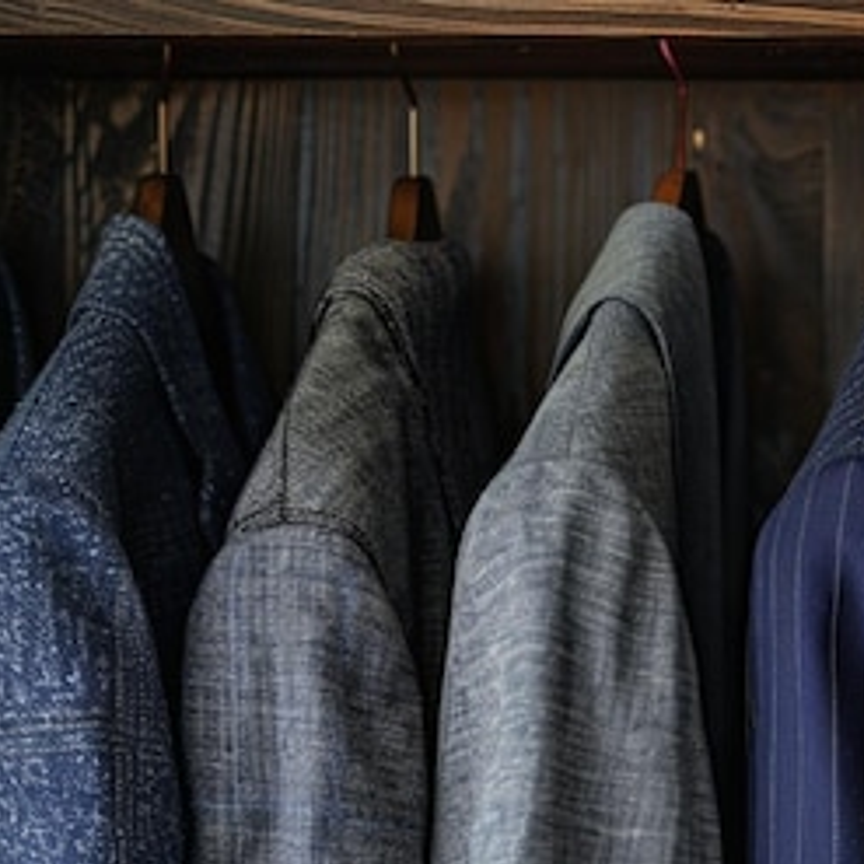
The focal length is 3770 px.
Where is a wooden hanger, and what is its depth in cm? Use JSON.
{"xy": [183, 239], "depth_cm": 226.5}
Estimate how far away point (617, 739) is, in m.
2.003
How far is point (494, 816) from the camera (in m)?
1.978
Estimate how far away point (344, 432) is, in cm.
205.6
